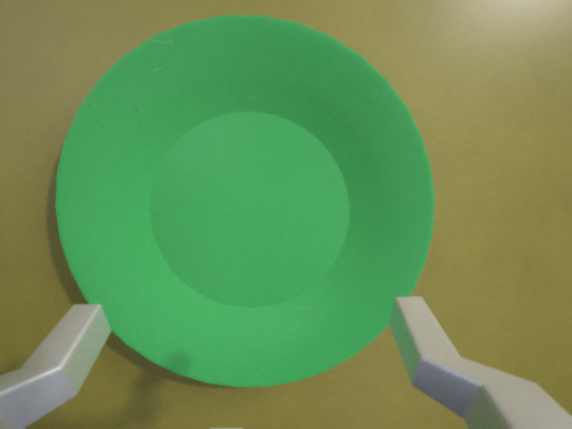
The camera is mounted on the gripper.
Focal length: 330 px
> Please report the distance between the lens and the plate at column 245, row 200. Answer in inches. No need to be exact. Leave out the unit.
9
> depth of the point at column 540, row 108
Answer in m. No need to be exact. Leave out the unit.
0.22
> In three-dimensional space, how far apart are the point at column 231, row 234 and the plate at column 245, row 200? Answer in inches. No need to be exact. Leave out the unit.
1
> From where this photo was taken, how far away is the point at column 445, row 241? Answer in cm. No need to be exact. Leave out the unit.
24
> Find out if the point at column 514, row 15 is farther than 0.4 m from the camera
nope
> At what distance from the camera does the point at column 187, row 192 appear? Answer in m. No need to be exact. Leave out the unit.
0.23
